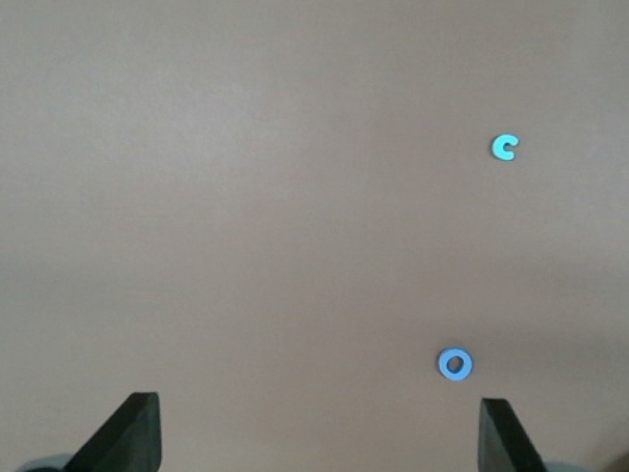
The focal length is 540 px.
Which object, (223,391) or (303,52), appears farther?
(223,391)

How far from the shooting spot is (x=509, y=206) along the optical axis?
53.4 centimetres

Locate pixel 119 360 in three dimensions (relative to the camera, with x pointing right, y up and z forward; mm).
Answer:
(-204, -131, 592)

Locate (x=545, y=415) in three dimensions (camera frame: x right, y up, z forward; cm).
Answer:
(24.0, -18.6, 55.0)

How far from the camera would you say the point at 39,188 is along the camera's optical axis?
1.914 feet

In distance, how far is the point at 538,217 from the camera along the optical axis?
0.532 metres

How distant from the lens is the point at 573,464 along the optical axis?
0.551 m

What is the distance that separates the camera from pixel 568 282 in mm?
535

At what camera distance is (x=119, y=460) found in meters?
0.132

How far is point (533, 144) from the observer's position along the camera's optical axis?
52.6cm

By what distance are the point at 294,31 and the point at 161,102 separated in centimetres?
15.4

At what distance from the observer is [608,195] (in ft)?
1.715

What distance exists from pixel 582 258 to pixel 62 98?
556 millimetres

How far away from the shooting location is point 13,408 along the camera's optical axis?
24.00 inches

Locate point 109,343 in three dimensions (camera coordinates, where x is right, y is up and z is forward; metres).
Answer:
(-0.214, -0.113, 0.591)

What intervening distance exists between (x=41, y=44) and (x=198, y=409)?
16.22 inches

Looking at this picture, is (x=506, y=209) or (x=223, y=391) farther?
(x=223, y=391)

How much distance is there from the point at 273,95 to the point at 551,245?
1.047ft

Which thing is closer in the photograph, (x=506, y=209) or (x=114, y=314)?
(x=506, y=209)

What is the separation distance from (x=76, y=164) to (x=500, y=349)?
478 mm

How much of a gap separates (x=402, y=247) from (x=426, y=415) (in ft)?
0.583
